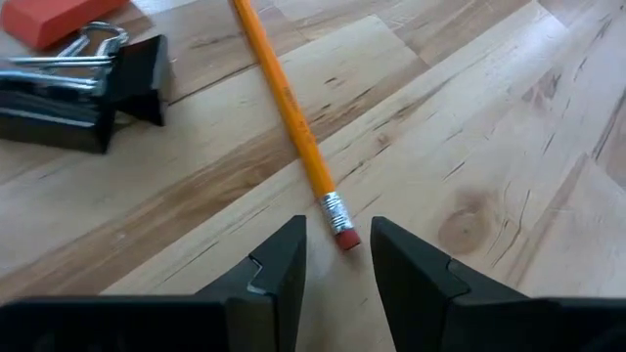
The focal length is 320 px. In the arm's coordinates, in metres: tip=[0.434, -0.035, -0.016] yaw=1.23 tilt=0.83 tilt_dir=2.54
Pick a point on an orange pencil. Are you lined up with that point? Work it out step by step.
Orange pencil: at (323, 185)
Where the gripper would land if lowered vertically: (344, 234)
Gap right in the image ~ -0.008 m
Gap up in the image ~ 0.017 m
Image right, in the arm's axes = (cos(yaw), sin(yaw)) = (cos(1.23), sin(1.23)) = (0.334, 0.942)
Image up, in the arm's axes = (-sin(yaw), cos(yaw)) = (-0.942, 0.334)
Move = gap right * image right + gap up * image up = -0.008 * (0.334, 0.942) + 0.017 * (-0.942, 0.334) = (-0.019, -0.002) m
Goal = tip + move = (0.434, -0.035) + (-0.019, -0.002) = (0.415, -0.037) m
Length of the move = sqrt((-0.019)**2 + (-0.002)**2) = 0.019 m
Lined up (within 0.02 m)? 0.019 < 0.02, so yes
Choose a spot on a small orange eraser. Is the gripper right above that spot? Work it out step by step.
Small orange eraser: at (40, 21)
Where the gripper would land if lowered vertically: (344, 234)
Gap right in the image ~ -0.107 m
Gap up in the image ~ 0.062 m
Image right, in the arm's axes = (cos(yaw), sin(yaw)) = (cos(1.23), sin(1.23)) = (0.334, 0.942)
Image up, in the arm's axes = (-sin(yaw), cos(yaw)) = (-0.942, 0.334)
Move = gap right * image right + gap up * image up = -0.107 * (0.334, 0.942) + 0.062 * (-0.942, 0.334) = (-0.094, -0.080) m
Goal = tip + move = (0.434, -0.035) + (-0.094, -0.080) = (0.340, -0.115) m
Length of the move = sqrt((-0.094)**2 + (-0.080)**2) = 0.123 m
Lined up (within 0.02 m)? 0.123 >= 0.02, so no
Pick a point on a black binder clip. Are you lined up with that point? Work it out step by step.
Black binder clip: at (57, 108)
Where the gripper would land if lowered vertically: (344, 234)
Gap right in the image ~ -0.092 m
Gap up in the image ~ 0.030 m
Image right, in the arm's axes = (cos(yaw), sin(yaw)) = (cos(1.23), sin(1.23)) = (0.334, 0.942)
Image up, in the arm's axes = (-sin(yaw), cos(yaw)) = (-0.942, 0.334)
Move = gap right * image right + gap up * image up = -0.092 * (0.334, 0.942) + 0.030 * (-0.942, 0.334) = (-0.059, -0.077) m
Goal = tip + move = (0.434, -0.035) + (-0.059, -0.077) = (0.375, -0.112) m
Length of the move = sqrt((-0.059)**2 + (-0.077)**2) = 0.097 m
Lined up (within 0.02 m)? 0.097 >= 0.02, so no
